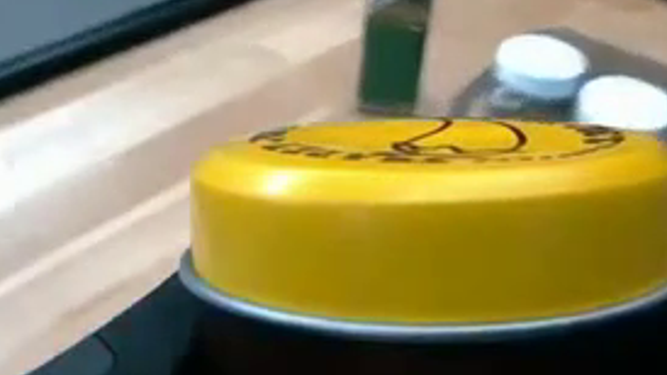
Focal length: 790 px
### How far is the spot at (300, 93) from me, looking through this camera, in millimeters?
562 millimeters or so.

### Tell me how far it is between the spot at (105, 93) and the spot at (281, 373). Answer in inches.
Around 19.6 inches, point to point.

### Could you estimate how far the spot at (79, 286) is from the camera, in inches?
The camera is 16.0 inches from the spot at (79, 286).

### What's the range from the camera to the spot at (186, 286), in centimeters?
7.9 centimeters, roughly.

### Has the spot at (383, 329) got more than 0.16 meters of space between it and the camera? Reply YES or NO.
NO

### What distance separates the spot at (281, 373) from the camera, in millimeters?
It's 70 millimeters away.

